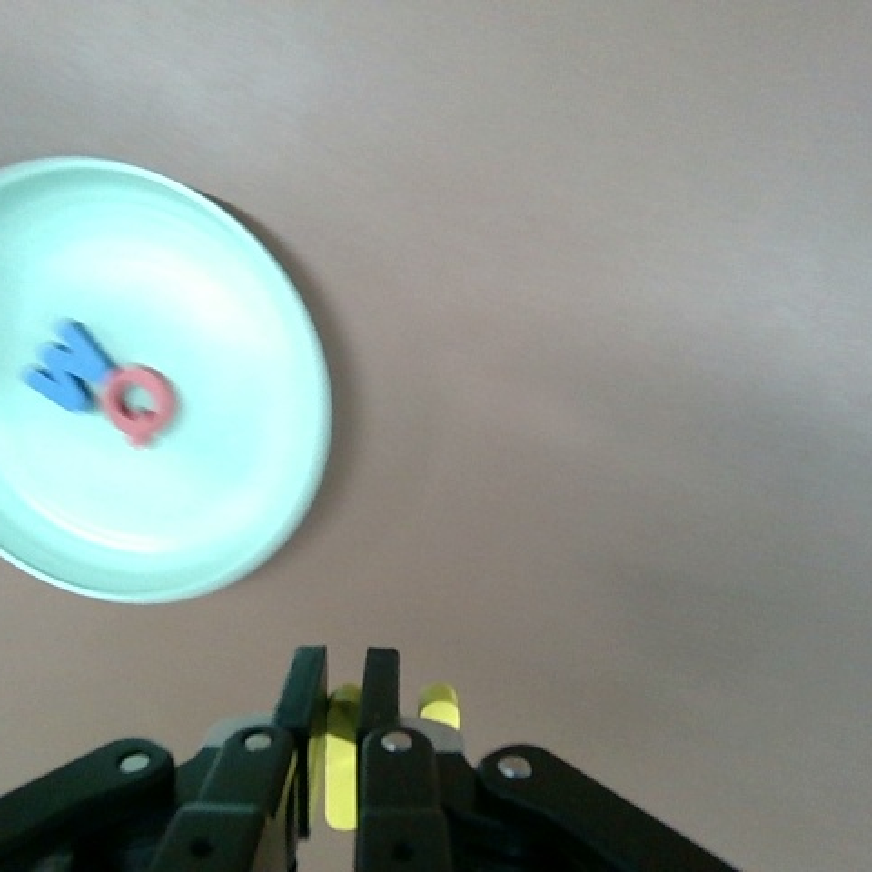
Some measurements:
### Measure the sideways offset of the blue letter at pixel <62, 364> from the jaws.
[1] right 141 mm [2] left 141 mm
[2]

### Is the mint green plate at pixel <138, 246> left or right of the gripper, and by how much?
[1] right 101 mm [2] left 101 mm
[2]

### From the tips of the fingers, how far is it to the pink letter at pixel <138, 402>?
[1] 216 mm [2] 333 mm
[1]

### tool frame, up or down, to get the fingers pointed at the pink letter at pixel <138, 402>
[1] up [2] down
[1]

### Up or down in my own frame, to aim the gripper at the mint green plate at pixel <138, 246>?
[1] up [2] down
[1]

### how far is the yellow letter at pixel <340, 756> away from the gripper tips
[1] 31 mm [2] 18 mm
[2]

